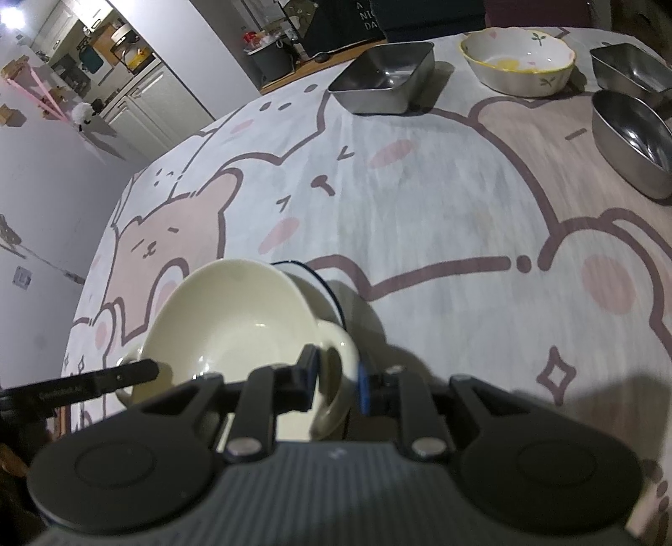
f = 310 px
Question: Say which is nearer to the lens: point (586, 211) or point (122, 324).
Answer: point (586, 211)

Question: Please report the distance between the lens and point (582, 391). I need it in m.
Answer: approximately 0.145 m

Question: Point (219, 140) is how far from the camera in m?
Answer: approximately 0.494 m

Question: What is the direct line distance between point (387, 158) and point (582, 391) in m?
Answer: approximately 0.269 m

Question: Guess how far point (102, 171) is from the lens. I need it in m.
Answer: approximately 0.850 m

